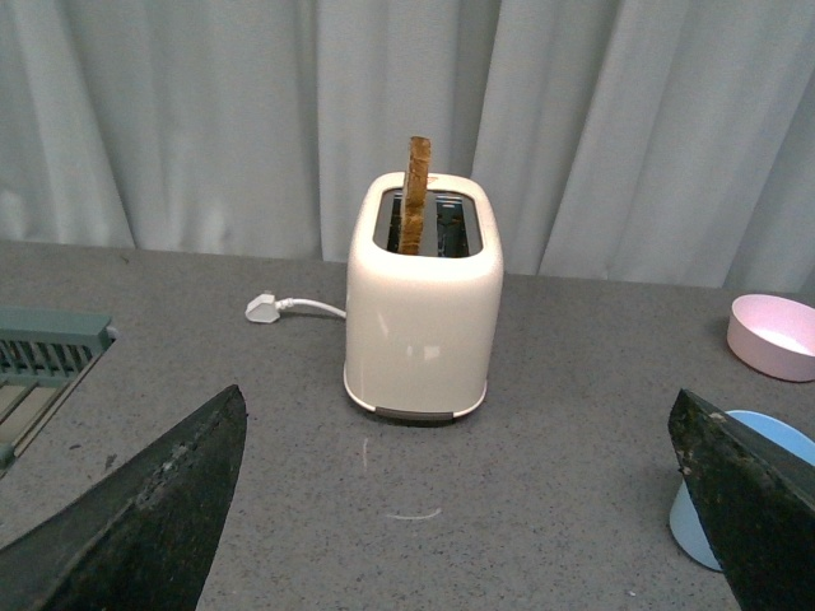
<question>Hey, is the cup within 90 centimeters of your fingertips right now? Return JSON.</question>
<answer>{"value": true}</answer>
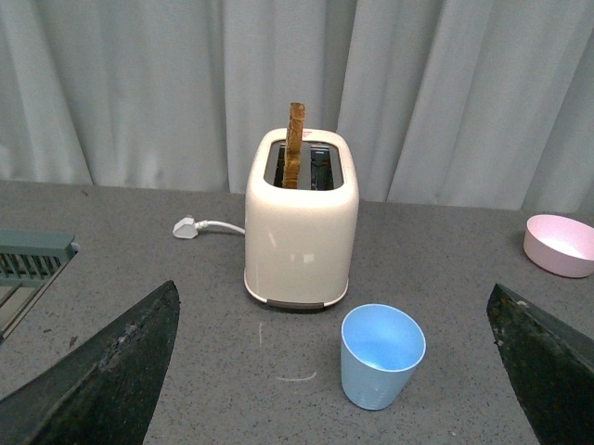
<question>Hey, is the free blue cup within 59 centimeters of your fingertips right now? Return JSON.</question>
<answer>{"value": true}</answer>
